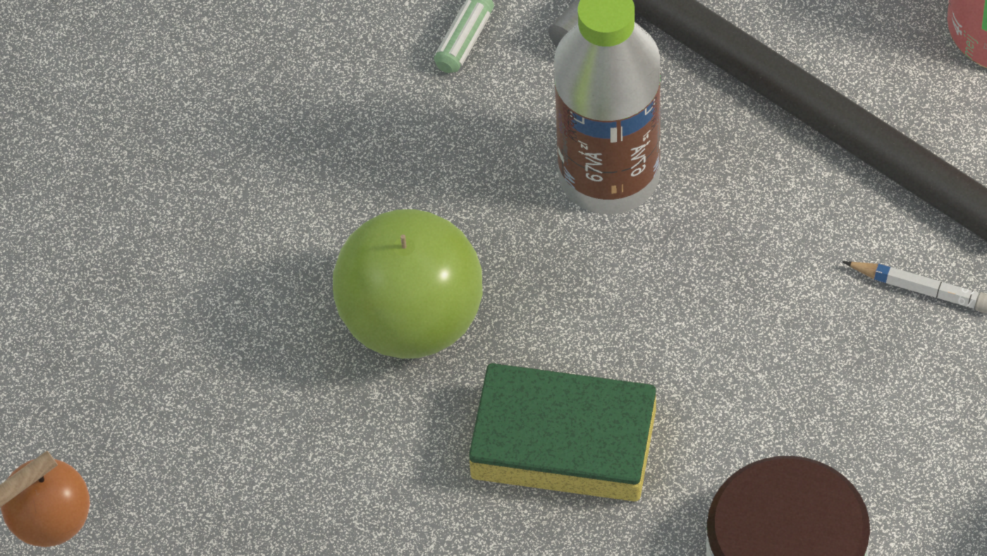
The ball seen at [48, 507] sits 192 centimeters from the camera.
The pencil seen at [922, 285] sits 220 centimeters from the camera.
The bottle seen at [608, 109] sits 215 centimeters from the camera.
The point at [502, 184] sits 225 centimeters from the camera.
The sponge seen at [562, 432] sits 214 centimeters from the camera.
The point at [414, 274] sits 214 centimeters from the camera.
